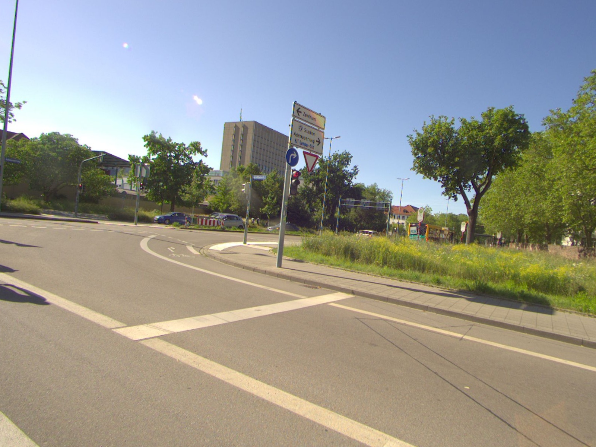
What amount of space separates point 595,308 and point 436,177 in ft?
62.6

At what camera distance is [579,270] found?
1334 cm

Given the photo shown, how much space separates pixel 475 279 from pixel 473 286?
142 cm

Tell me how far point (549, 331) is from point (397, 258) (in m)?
6.79

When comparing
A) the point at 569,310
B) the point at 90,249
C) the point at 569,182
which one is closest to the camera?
the point at 569,310

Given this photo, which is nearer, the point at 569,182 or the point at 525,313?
the point at 525,313

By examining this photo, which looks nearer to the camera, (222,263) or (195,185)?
(222,263)

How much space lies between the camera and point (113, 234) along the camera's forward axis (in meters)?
17.6

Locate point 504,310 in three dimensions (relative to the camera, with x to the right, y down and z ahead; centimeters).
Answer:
(511, 207, 873)

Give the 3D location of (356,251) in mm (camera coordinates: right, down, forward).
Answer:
(2404, 1106, 14890)

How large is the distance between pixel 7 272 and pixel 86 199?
4855cm

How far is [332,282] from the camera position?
1030 cm

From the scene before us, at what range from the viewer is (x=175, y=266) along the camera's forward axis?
35.6 feet

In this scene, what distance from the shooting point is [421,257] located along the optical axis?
13.7 metres

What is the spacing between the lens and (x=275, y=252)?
16.1 m

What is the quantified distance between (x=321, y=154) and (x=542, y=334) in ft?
27.8

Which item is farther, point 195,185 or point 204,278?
point 195,185

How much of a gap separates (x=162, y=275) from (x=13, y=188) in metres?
50.7

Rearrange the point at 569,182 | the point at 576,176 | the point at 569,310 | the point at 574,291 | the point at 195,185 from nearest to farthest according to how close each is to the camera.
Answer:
1. the point at 569,310
2. the point at 574,291
3. the point at 576,176
4. the point at 569,182
5. the point at 195,185

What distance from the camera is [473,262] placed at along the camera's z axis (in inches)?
545

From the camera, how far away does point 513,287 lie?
423 inches

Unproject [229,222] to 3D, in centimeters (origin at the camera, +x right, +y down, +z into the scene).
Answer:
(-682, -3, 3738)

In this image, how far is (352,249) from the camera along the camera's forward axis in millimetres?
15078
